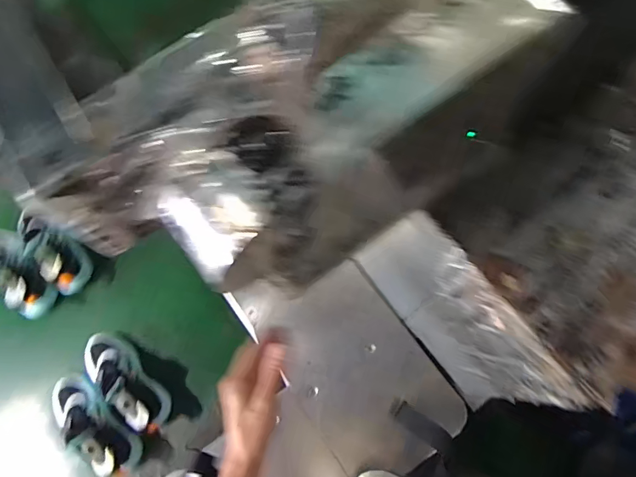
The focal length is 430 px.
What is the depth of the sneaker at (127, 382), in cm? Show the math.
Edge pixels: (91, 335), (160, 426)
Actual size across the line of sight ≈ 20.1 cm
Apparent size = √((160 - 91)² + (426 - 335)²) = 114 px
Distance from the camera = focal length × actual size / apparent size = 430 × 20.1 / 114 = 75.8 cm
